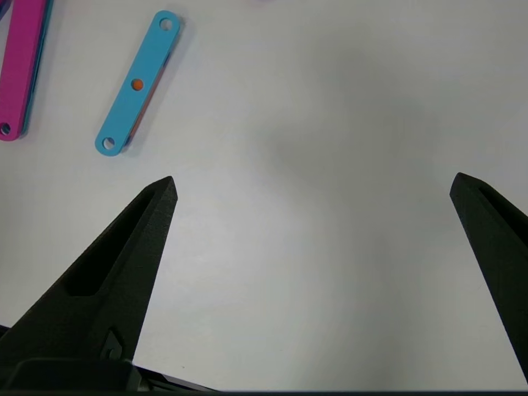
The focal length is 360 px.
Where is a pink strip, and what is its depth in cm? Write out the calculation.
Position in the image: (9, 88)
Edges: (3, 66), (34, 71)
Span in pixels = √((34 − 3)² + (71 − 66)²) = 31 px
Physical span ≈ 2.2 cm
Distance from the camera = focal length × physical span ÷ span in pixels = 360 × 2.2 ÷ 31 = 25.5 cm
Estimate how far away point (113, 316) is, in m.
0.080
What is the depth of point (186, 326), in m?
0.305
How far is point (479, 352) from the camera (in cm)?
32.1
